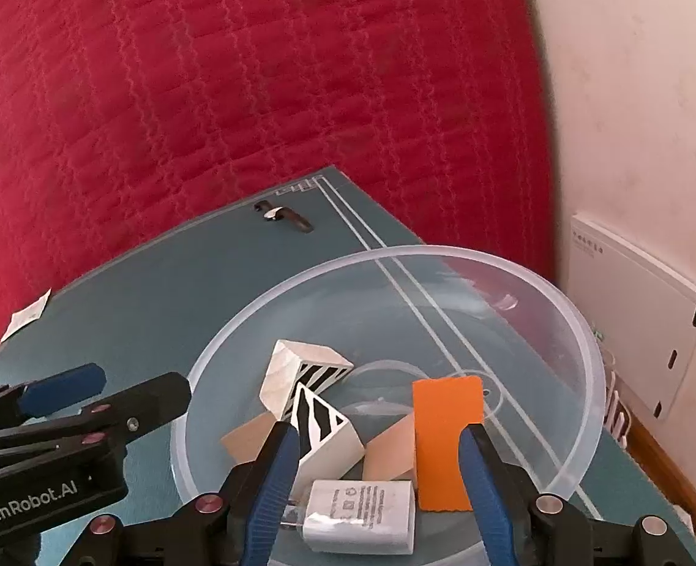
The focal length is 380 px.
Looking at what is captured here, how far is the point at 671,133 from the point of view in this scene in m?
0.42

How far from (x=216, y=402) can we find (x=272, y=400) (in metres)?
0.04

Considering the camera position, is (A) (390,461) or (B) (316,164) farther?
(B) (316,164)

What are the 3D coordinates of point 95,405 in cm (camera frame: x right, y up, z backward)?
(-9.1, -4.0, -10.7)

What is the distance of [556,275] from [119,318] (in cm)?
98.0

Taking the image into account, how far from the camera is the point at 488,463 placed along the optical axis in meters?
0.08

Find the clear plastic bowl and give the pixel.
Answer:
(578, 340)

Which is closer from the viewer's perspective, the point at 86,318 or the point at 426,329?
the point at 426,329

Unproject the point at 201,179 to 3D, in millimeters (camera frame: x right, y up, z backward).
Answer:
(-271, 197, -649)

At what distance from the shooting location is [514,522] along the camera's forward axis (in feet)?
0.20

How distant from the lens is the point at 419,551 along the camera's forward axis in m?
0.13

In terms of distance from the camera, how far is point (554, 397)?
0.17 meters

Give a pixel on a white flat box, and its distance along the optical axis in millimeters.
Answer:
[636,309], 621 millimeters

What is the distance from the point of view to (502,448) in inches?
6.19

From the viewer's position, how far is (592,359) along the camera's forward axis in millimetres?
147

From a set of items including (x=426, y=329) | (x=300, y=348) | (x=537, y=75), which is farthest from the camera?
(x=537, y=75)

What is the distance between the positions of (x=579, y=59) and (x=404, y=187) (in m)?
0.47

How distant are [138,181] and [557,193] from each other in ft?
3.05

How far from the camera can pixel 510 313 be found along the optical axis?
22.2cm

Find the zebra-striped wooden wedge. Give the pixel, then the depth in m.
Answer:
(308,373), 0.209 m
